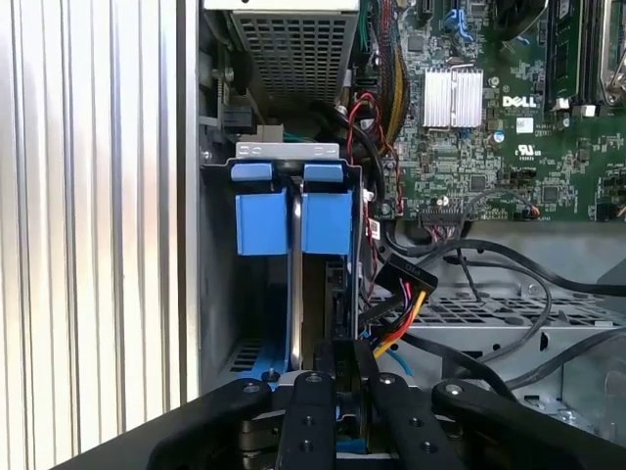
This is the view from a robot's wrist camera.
the spot at pixel (466,190) distance from lens = 300 millimetres
the spot at pixel (70,222) depth value = 325 millimetres
the motherboard located at (488,147) ↔ the spot at pixel (533,337) distance = 147 millimetres
